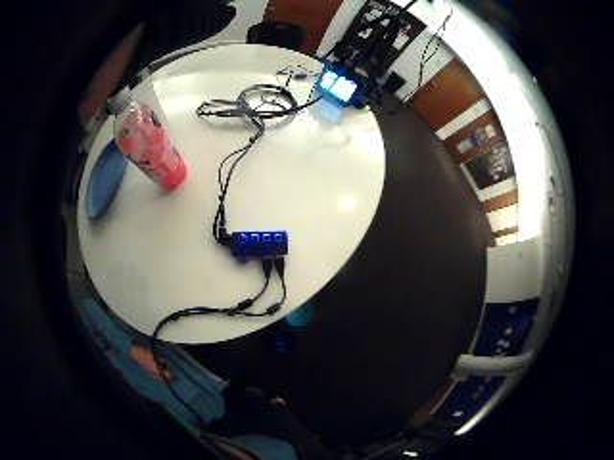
- Calculate the distance from the point at (248, 200) to the point at (192, 275). [millimeters] Use a full sentence.
- The estimated distance from the point at (192, 275) to the point at (248, 200) is 156 mm.
- In three-dimensional space, how far apart are the point at (258, 211) and the point at (236, 206) (millimeters)? Use a full sentence.
- A straight line from the point at (258, 211) to the point at (236, 206) would be 38 mm long.
- Quick one: depth of the point at (215, 190) (millimeters)? Use a full sentence.
- The camera sees the point at (215, 190) at a depth of 224 mm.
- distance from the point at (284, 250) to the point at (215, 190) (millimeters)? Use a full sentence.
- distance from the point at (284, 250) to the point at (215, 190) is roughly 163 mm
- What is the depth value of the point at (284, 250) (millimeters)? Use a full sentence.
- By my estimate, the point at (284, 250) is 212 mm from the camera.
- Depth estimate for the point at (192, 275), please. [millimeters] Use a full sentence.
- The distance from the camera to the point at (192, 275) is 179 mm.
- What distance separates the point at (248, 200) from the camera (millimeters)? Use a full sentence.
- From the viewpoint of this photo, the point at (248, 200) is 234 mm away.
